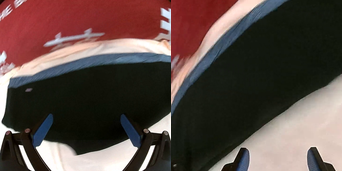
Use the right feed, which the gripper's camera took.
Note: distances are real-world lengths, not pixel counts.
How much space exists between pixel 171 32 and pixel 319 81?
285 mm

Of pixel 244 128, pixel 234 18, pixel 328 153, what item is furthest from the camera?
pixel 234 18

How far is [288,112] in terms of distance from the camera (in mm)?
159

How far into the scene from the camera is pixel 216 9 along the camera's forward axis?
0.861ft

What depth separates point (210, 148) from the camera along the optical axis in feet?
0.644

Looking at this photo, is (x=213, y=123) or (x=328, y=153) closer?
(x=328, y=153)

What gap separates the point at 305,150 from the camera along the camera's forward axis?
130 mm

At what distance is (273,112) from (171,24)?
0.845 ft

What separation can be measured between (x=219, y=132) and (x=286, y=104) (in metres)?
0.104

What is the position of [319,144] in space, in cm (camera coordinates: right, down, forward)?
(6.4, 6.0, 13.0)

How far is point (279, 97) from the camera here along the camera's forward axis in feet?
0.526

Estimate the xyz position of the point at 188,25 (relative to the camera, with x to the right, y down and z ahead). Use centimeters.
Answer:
(-13.8, -12.6, 25.3)

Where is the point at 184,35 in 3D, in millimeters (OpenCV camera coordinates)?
(-153, -110, 267)

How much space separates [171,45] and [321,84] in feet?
0.976

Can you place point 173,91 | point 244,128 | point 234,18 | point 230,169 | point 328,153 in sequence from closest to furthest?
point 230,169, point 328,153, point 244,128, point 234,18, point 173,91

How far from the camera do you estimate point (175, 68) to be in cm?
33.4

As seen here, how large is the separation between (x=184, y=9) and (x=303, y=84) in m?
0.249

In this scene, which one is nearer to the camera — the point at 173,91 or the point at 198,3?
the point at 198,3

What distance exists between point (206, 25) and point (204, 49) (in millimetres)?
55

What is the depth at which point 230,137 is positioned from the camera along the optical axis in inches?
7.24

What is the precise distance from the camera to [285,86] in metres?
0.158

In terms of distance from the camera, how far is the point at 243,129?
177mm
